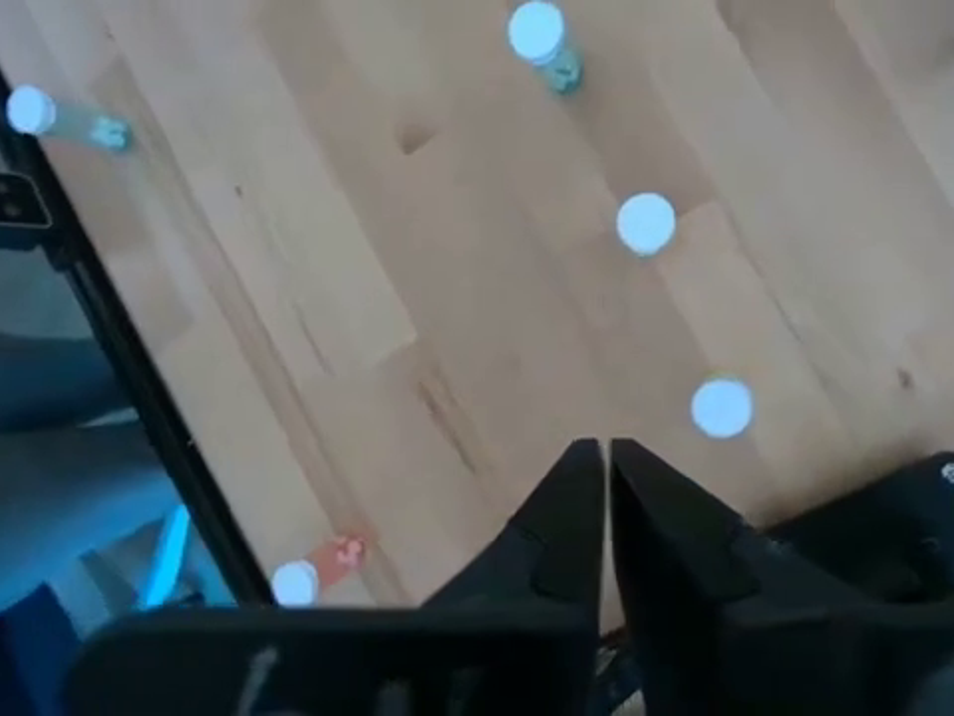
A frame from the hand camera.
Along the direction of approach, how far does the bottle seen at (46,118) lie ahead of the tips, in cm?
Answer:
Approx. 30.3cm
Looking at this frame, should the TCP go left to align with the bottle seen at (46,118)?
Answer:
Yes
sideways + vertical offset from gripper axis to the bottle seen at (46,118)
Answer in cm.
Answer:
Left by 30.3cm, then up by 5.5cm
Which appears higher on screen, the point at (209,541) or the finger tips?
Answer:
The finger tips
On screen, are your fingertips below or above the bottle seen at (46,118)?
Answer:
Below
